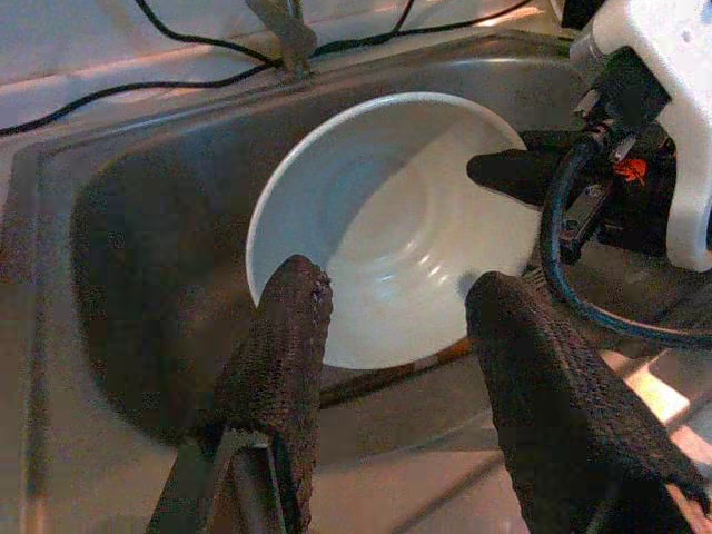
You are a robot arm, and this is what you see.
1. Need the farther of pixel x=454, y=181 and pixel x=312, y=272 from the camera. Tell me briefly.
Pixel x=454, y=181 is deeper.
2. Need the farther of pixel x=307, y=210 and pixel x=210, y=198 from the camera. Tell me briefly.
Pixel x=210, y=198 is deeper.
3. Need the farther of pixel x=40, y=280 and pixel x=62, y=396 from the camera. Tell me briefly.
Pixel x=40, y=280 is deeper.
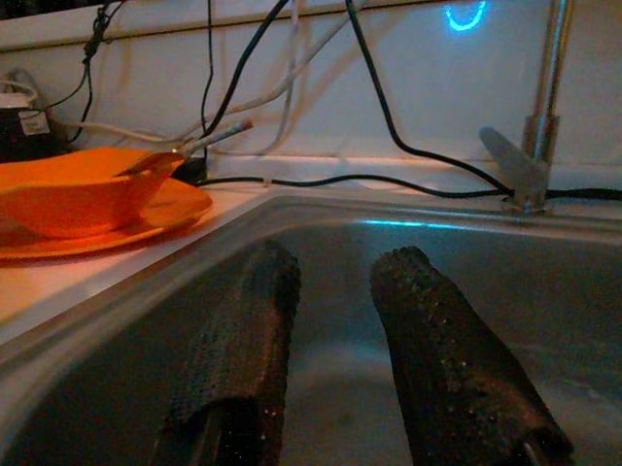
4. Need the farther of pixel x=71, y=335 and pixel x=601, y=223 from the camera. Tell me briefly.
Pixel x=601, y=223 is deeper.
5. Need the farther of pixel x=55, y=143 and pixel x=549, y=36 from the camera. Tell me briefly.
Pixel x=55, y=143 is deeper.
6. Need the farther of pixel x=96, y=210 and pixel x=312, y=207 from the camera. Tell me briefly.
Pixel x=312, y=207 is deeper.
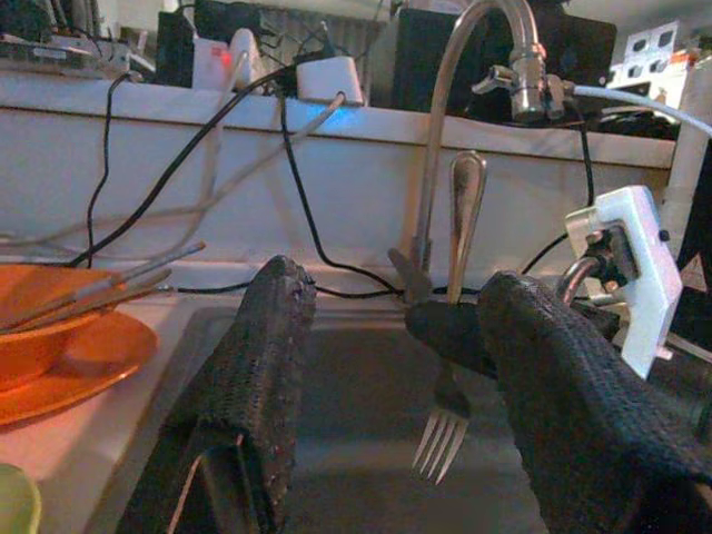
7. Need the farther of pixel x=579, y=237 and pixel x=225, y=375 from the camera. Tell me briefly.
Pixel x=579, y=237 is deeper.
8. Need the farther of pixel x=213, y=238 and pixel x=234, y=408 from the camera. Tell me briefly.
Pixel x=213, y=238 is deeper.
